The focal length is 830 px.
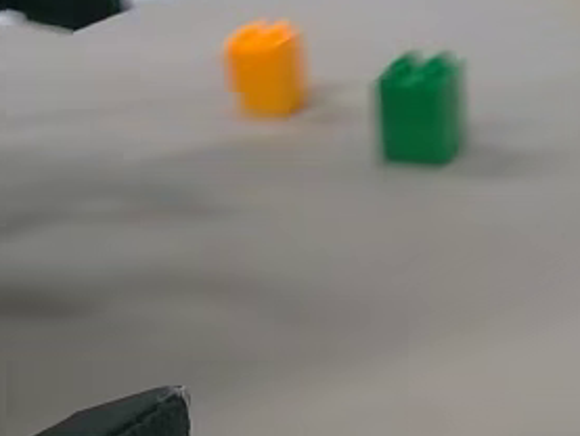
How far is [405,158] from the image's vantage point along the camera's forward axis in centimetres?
36.7

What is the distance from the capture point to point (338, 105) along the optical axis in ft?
1.469

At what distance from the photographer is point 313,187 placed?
35.9cm

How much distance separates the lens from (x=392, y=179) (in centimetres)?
35.5

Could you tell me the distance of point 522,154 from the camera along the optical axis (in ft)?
1.180
